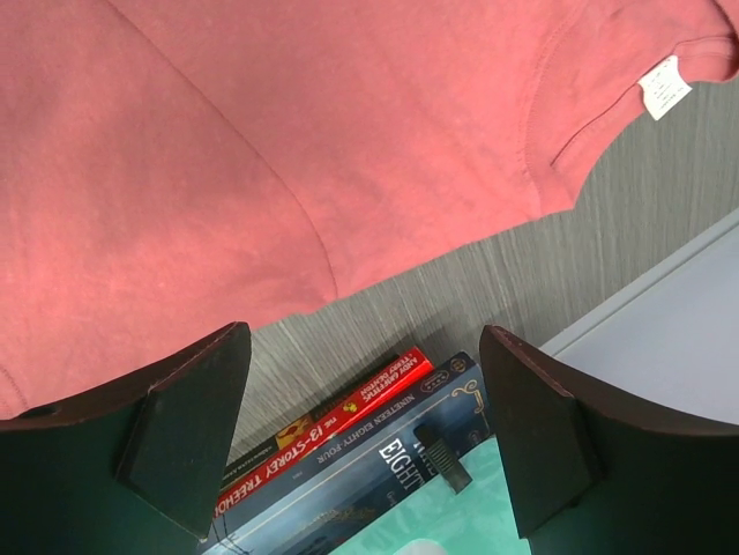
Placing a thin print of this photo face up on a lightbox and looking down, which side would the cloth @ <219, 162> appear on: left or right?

Left

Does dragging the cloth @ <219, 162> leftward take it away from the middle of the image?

Yes

